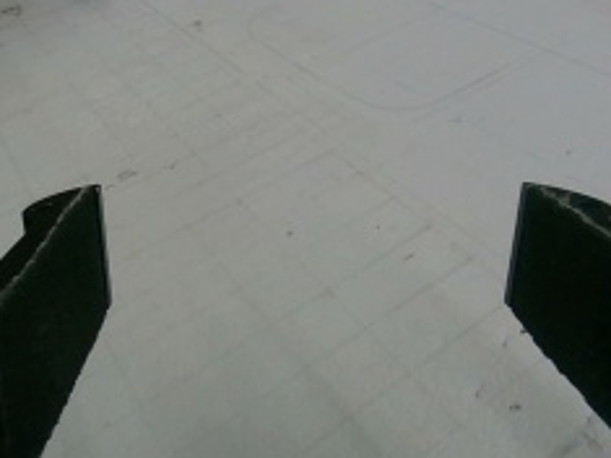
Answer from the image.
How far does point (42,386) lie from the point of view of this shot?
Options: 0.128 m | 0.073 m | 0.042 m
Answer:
0.073 m
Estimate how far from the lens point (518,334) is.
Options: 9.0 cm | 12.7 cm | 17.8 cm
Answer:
17.8 cm
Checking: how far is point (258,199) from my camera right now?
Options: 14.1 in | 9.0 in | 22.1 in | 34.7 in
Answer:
9.0 in
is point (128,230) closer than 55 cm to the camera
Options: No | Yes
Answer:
Yes
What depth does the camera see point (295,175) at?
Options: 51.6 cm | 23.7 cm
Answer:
23.7 cm
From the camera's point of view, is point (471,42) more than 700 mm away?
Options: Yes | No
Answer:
No
